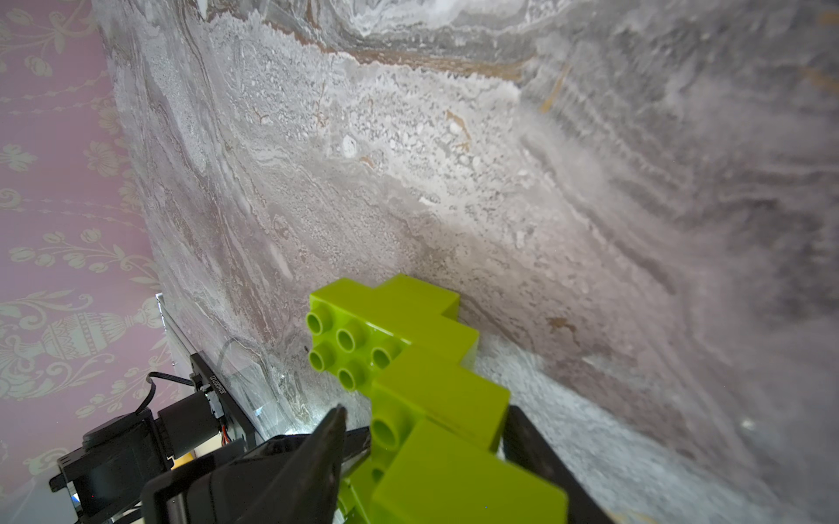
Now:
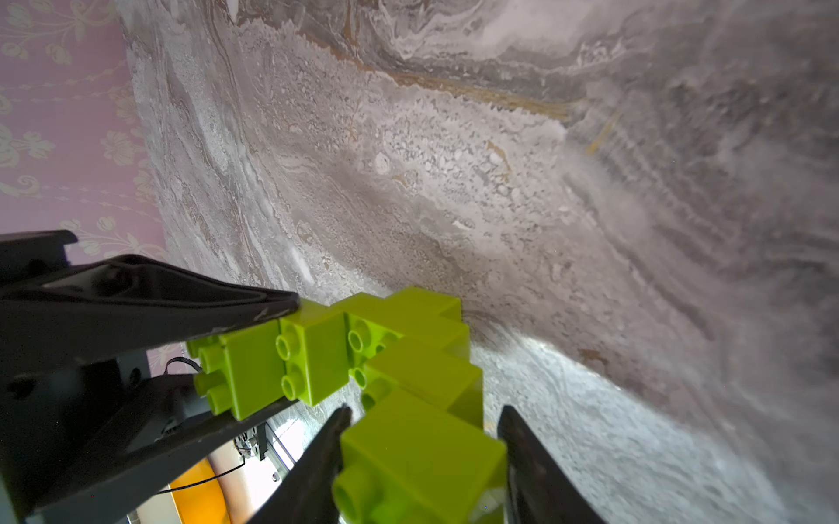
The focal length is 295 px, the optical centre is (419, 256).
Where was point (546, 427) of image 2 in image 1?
[521, 404]
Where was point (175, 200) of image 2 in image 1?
[159, 208]
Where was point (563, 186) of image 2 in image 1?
[520, 149]
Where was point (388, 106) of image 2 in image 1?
[352, 87]
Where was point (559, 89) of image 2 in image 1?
[511, 49]
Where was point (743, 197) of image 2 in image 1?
[693, 140]
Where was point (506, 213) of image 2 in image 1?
[468, 184]
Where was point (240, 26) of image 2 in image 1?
[210, 22]
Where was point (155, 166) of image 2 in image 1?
[139, 175]
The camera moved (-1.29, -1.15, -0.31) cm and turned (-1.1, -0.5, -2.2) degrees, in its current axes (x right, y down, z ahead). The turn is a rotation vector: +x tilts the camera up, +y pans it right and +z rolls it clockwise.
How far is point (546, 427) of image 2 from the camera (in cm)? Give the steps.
In image 1: (521, 404)
Lens distortion: small, but non-square pixels can throw off triangulation
Estimated depth: about 12.2 cm
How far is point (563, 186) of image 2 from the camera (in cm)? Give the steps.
In image 1: (520, 149)
Lens distortion: small
With the camera's turn undone = (520, 149) rotated by (1.1, 0.5, 2.2) degrees = (528, 146)
Parallax in y = 146 - 186 = -40 px
Pixels from centre = 146 - 256 = -110 px
Depth = (focal length * move down - pixels from centre * move ahead) / parallax = (295 * (-1.15) - (-110) * (-0.31)) / (-40) = (-339.25 - 34.1) / (-40) = -373.35 / (-40) = 9.3 cm
